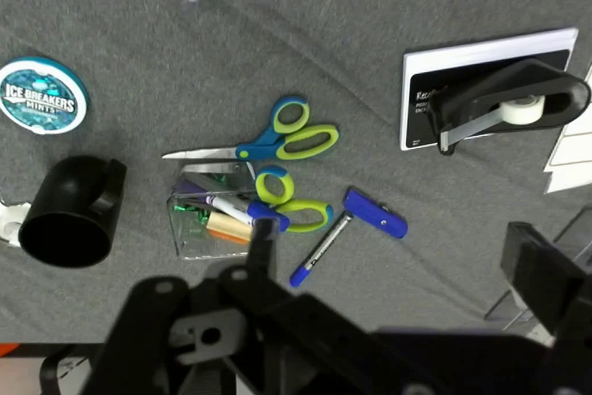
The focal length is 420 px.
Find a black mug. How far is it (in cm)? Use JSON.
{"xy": [71, 184], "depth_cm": 43.4}
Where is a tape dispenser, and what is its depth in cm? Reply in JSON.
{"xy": [524, 73], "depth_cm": 44.4}
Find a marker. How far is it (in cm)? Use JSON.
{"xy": [326, 246], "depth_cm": 62.8}
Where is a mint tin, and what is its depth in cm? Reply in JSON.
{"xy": [40, 96], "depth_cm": 41.6}
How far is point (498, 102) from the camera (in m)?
0.441
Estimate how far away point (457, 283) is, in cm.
76.8
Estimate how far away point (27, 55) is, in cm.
40.6
